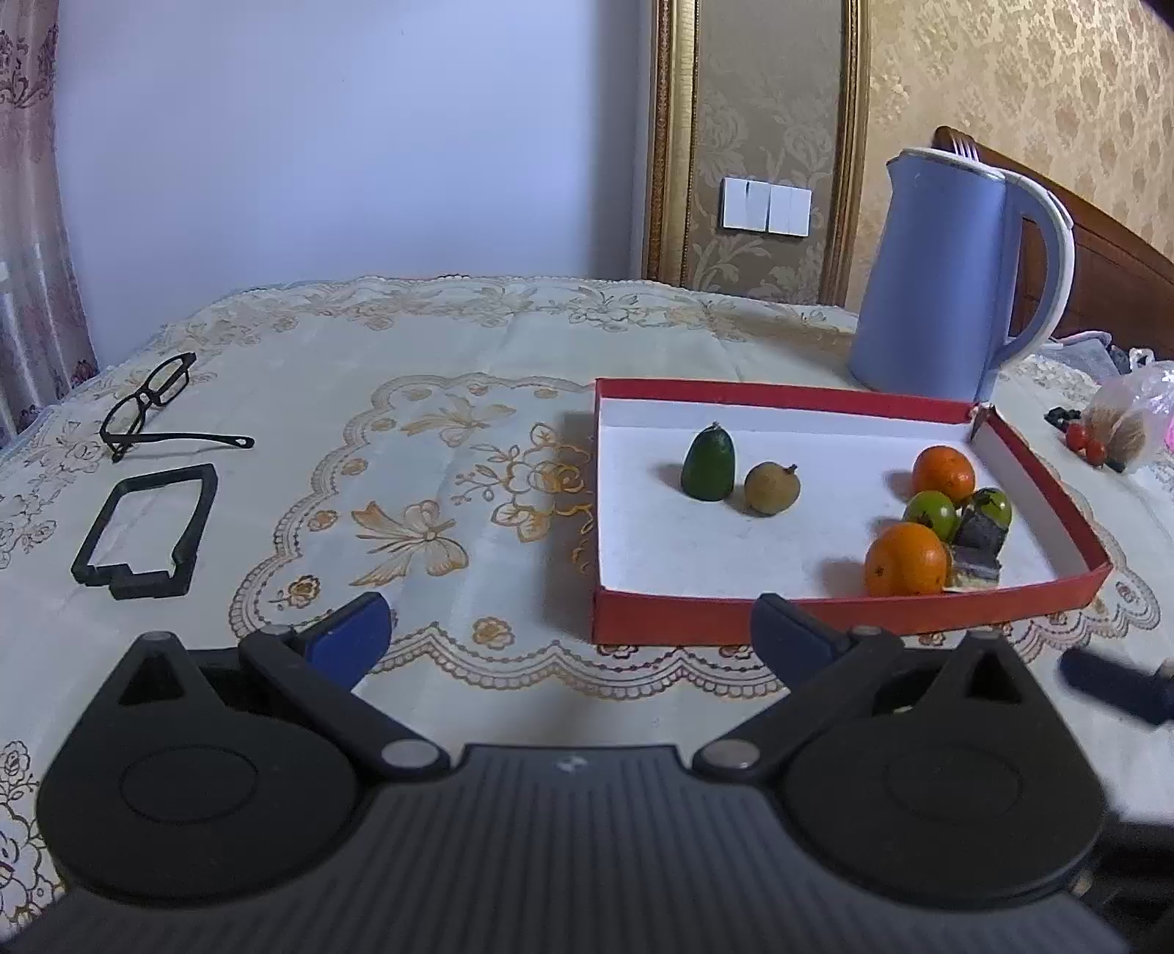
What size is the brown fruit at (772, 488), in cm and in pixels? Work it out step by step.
Actual size ≈ 3.0 cm
Edges: (772, 461), (772, 516)
Apparent size = 516 - 461 = 55 px
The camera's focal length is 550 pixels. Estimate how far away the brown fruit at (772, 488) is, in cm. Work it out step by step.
Depth = focal length · actual size / apparent size = 550 · 3.0 / 55 = 30.0 cm
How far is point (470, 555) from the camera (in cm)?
26.2
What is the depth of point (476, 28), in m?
0.699
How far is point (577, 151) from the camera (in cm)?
84.2
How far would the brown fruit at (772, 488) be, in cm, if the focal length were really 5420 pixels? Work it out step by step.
Depth = focal length · actual size / apparent size = 5420 · 3.0 / 55 = 295.6 cm
